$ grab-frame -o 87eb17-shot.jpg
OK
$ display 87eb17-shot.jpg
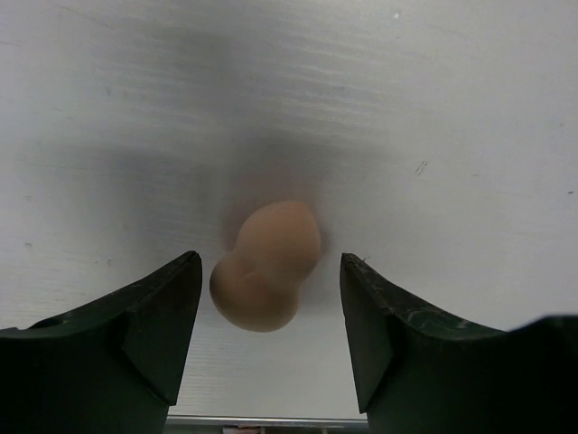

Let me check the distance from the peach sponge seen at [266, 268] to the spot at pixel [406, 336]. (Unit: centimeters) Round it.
Approximately 7 cm.
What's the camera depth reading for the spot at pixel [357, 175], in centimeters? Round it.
Roughly 15 cm.
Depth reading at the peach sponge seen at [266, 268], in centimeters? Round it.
Estimated at 14 cm.
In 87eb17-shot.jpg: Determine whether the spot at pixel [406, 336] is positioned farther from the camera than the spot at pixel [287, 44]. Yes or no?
No.
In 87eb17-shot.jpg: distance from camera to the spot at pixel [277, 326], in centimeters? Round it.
15 cm.
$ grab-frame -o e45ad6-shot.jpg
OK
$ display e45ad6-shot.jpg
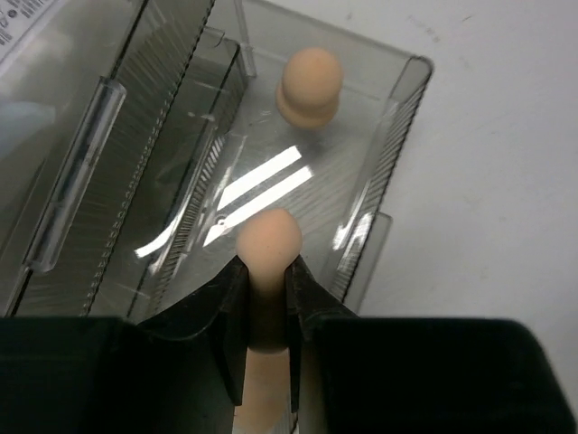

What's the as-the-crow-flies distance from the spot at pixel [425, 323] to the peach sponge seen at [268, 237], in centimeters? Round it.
Approximately 10 cm.
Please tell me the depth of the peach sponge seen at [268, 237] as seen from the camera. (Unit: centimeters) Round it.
13 cm or so.
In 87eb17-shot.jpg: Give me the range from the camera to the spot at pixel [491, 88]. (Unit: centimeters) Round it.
Somewhere near 13 cm.
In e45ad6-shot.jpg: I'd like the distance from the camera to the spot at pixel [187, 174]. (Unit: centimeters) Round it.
The camera is 23 cm from the spot at pixel [187, 174].
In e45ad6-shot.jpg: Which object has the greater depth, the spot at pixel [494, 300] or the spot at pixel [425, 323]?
It would be the spot at pixel [494, 300].
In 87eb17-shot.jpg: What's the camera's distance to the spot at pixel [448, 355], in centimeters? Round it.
Its depth is about 5 cm.
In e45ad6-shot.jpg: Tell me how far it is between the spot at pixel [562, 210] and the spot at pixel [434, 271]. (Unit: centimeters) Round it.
Best guess: 11 cm.
